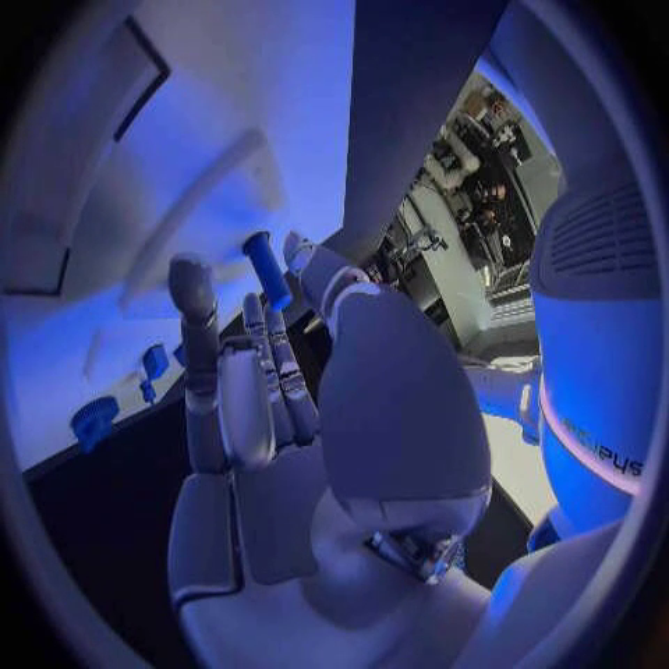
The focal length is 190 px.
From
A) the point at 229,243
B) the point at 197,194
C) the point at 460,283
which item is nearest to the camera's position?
the point at 197,194

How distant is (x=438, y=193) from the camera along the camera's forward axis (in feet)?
7.25

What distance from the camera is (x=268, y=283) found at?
0.11 meters

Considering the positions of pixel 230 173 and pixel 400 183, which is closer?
pixel 230 173

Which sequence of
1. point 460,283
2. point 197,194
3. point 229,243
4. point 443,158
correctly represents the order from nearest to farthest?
point 197,194, point 229,243, point 443,158, point 460,283

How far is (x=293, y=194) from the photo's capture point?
110 millimetres

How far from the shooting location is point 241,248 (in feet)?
0.38

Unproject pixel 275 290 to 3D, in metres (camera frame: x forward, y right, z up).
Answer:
(0.111, -0.033, 0.022)

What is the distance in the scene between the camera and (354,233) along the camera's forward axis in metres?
0.28

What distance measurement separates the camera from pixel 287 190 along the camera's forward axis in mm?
102

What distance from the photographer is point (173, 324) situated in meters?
0.12

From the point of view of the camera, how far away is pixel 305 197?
4.78 inches

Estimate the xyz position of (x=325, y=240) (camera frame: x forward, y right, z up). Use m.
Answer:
(0.223, -0.005, 0.094)

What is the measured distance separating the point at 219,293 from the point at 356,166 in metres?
0.14

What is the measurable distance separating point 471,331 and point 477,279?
26.92 inches

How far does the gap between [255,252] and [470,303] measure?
3.34m

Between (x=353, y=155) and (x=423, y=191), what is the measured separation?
2.96 meters

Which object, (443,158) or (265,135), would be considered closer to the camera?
(265,135)

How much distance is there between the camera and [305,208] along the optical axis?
0.13 m

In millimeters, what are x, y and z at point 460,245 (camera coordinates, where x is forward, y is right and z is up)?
(2338, 2013, 1086)

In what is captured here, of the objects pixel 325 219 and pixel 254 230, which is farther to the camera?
pixel 325 219

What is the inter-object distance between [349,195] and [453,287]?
303.1 cm

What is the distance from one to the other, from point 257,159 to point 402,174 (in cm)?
19.7
